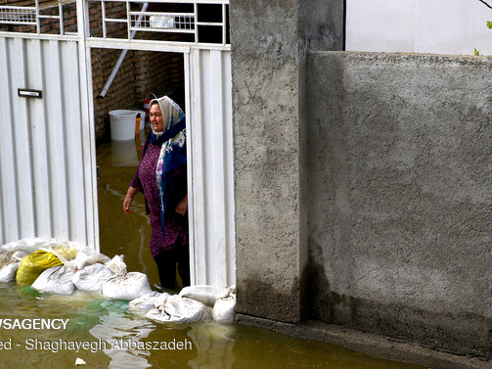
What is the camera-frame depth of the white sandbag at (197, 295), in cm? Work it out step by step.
Opposite edges: (182, 288), (215, 300)
Actual size across the line of sight ≈ 27.8 cm
Apparent size = √((215 − 182)² + (300 − 288)²) = 35 px
Focal length ≈ 760 px
Distance = focal length × actual size ÷ apparent size = 760 × 27.8 ÷ 35 = 603.7 cm
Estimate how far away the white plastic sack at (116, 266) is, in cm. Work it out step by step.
Opposite edges: (105, 265), (126, 265)
Actual size across the line of sight ≈ 17.9 cm
Apparent size = 126 − 105 = 21 px
Distance = focal length × actual size ÷ apparent size = 760 × 17.9 ÷ 21 = 647.8 cm
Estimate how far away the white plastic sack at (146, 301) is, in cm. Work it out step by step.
Opposite edges: (128, 308), (161, 294)
Actual size across the line of sight ≈ 27.9 cm
Apparent size = √((161 − 128)² + (308 − 294)²) = 36 px
Distance = focal length × actual size ÷ apparent size = 760 × 27.9 ÷ 36 = 589.0 cm
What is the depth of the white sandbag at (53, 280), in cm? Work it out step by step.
Opposite edges: (31, 285), (75, 285)
Actual size across the line of sight ≈ 36.5 cm
Apparent size = 75 − 31 = 44 px
Distance = focal length × actual size ÷ apparent size = 760 × 36.5 ÷ 44 = 630.5 cm
